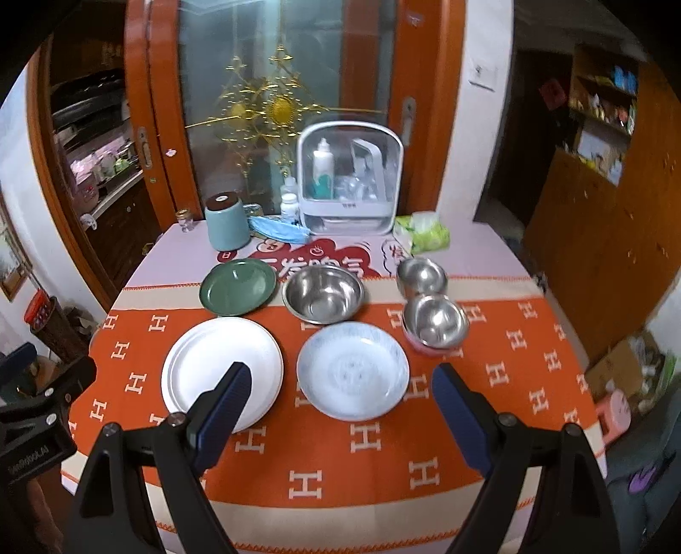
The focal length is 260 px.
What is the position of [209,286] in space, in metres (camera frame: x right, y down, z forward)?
(-0.296, -0.015, 0.529)

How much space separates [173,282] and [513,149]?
3.126 metres

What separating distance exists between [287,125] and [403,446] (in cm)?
78.9

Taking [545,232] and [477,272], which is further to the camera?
[545,232]

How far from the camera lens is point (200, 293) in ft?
1.652

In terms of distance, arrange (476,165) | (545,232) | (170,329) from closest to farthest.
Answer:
1. (170,329)
2. (476,165)
3. (545,232)

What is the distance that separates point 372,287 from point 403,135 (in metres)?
0.461

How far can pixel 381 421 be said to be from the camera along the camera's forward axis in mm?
362

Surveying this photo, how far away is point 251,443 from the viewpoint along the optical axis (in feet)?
1.064

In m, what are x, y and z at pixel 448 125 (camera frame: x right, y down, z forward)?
(0.308, -0.480, 0.586)

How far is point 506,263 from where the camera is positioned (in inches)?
25.75

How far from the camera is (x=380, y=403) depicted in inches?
14.51

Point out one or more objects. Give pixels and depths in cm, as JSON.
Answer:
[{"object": "pale blue dish", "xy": [353, 370], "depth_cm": 41.8}]

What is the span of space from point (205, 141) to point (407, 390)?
0.840 metres

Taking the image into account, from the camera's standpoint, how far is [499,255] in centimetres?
67.7

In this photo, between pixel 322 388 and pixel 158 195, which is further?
pixel 158 195

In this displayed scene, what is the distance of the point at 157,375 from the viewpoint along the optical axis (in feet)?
1.250

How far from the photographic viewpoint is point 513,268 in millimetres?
639
